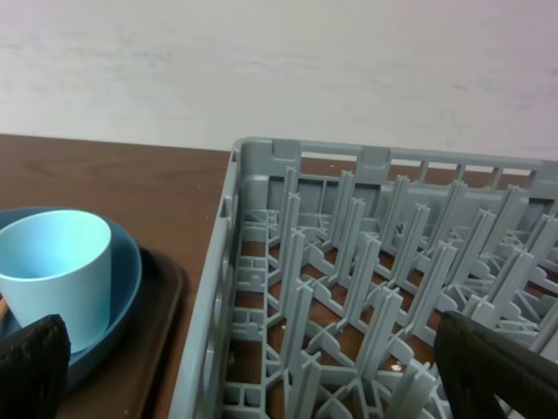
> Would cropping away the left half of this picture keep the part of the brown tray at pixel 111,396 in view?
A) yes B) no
B
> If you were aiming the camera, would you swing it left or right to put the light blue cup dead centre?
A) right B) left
B
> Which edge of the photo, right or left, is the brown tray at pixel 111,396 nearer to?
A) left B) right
A
